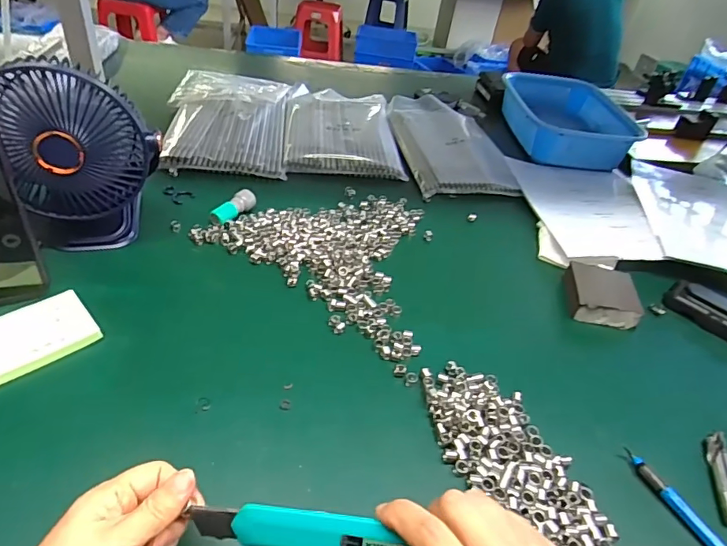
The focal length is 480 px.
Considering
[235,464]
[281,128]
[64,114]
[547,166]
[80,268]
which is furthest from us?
[547,166]

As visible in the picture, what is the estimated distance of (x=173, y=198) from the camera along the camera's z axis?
613 mm

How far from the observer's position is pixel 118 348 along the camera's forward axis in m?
0.417

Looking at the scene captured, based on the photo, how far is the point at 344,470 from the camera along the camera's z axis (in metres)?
0.363

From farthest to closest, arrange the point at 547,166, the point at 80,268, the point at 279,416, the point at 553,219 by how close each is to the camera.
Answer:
the point at 547,166 → the point at 553,219 → the point at 80,268 → the point at 279,416

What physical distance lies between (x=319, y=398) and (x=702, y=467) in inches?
13.04

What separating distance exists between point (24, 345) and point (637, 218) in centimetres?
75.3

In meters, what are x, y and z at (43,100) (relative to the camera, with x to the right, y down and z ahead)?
(-0.290, -0.156, 0.432)

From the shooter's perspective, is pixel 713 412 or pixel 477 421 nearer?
pixel 477 421

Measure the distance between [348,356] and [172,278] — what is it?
20.6cm

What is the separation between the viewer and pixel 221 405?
0.389 meters

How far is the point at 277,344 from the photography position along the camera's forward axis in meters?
0.444

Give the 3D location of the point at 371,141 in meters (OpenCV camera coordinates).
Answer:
(0.014, -0.218, 0.789)

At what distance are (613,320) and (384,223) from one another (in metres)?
0.290

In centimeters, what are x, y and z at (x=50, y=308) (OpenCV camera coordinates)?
(-28.2, 3.2, 42.8)

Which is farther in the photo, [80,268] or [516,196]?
[516,196]

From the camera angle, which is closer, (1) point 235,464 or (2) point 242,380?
(1) point 235,464

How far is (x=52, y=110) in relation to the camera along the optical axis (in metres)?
0.439

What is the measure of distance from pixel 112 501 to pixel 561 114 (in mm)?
1047

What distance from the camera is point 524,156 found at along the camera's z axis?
883 millimetres

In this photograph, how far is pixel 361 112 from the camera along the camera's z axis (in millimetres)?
877

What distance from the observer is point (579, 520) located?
0.343 metres

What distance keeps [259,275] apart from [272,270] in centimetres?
1.6
